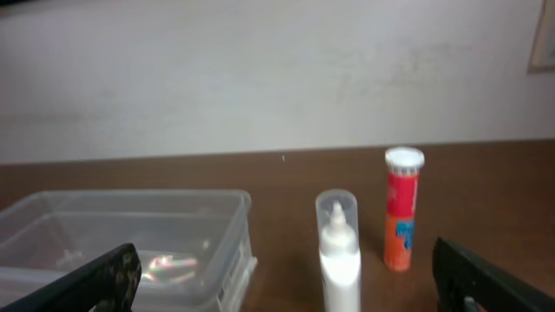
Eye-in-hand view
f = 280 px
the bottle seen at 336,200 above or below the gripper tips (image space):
Above
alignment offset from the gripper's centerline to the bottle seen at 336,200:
Right: 4.5 cm / down: 4.8 cm
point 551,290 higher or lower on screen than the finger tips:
Lower
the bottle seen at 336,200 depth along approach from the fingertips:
10.7 cm
